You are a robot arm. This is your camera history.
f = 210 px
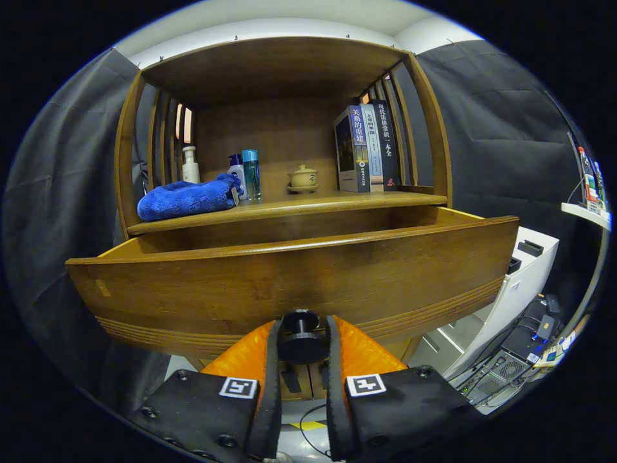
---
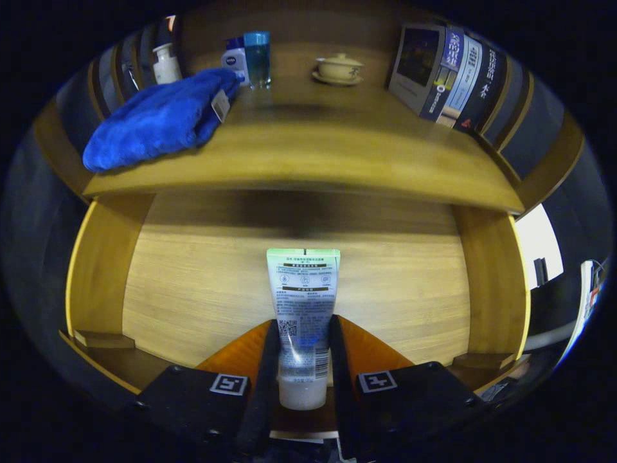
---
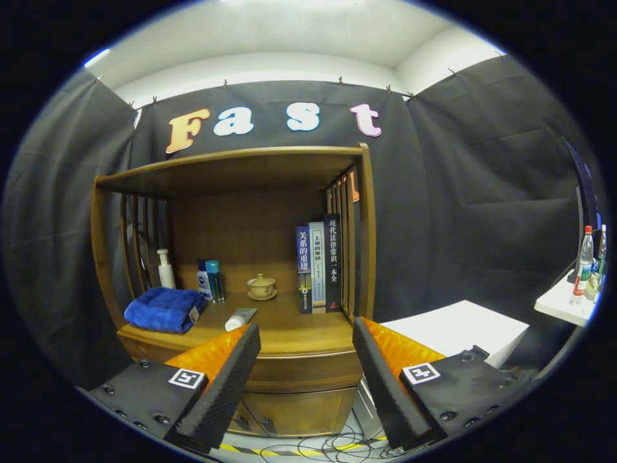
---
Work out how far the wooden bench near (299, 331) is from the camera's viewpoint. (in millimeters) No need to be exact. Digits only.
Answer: 402
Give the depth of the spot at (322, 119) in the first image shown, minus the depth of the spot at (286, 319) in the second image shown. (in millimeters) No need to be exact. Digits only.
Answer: 463
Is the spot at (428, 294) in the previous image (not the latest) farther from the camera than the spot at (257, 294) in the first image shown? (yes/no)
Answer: yes
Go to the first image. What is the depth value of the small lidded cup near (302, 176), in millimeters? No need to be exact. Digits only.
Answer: 540
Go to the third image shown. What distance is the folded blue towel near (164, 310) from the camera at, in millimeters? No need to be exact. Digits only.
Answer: 371
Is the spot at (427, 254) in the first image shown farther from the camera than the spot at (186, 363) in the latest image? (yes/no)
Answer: yes
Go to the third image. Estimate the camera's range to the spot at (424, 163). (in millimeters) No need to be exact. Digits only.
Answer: 1092
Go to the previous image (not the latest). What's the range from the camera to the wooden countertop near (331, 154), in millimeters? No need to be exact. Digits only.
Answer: 177
